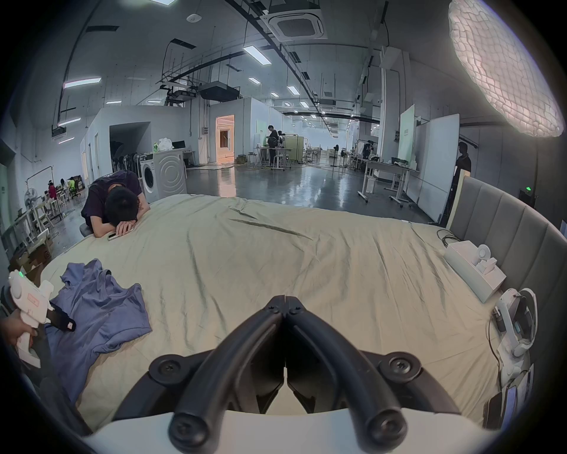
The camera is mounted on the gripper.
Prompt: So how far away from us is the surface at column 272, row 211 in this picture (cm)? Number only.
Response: 83.0

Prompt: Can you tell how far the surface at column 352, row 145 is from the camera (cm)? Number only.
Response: 589.9

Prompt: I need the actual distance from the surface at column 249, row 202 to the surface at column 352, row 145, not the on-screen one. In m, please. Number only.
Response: 6.553

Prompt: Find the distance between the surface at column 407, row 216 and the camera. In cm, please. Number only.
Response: 229.7

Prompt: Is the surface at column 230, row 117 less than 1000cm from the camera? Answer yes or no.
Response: yes

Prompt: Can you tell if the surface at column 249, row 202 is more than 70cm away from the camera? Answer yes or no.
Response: yes

